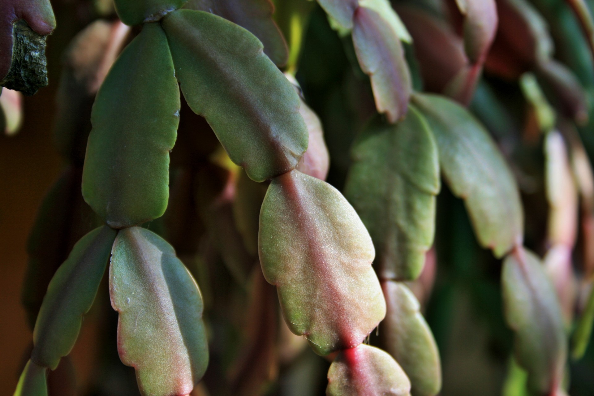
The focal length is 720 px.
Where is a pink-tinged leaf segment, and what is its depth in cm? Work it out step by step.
Location: (132, 133)
Edge pixels: (118, 226), (152, 23)
Span in the image = sqrt((152 - 118)^2 + (226 - 23)^2) = 206 px
Actual span ≈ 4.4 cm
Depth = focal length * actual span / span in the image = 720 * 4.4 / 206 = 15.4 cm
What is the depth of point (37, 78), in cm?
15.6
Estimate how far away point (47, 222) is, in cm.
17.8
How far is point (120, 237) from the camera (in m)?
0.153
